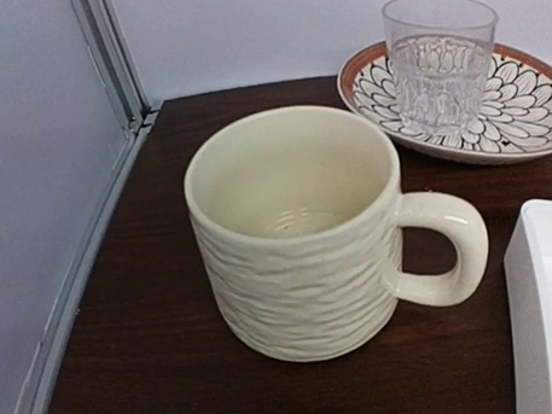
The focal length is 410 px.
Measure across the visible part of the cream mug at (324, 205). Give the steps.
Actual size ≈ 11.5 cm
Endpoints: (281, 109), (379, 328)
Size in the image = sqrt((379 - 281)^2 + (328 - 109)^2) = 240 px
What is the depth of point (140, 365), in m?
0.204
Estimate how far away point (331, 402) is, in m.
0.177
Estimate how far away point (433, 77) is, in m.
0.248
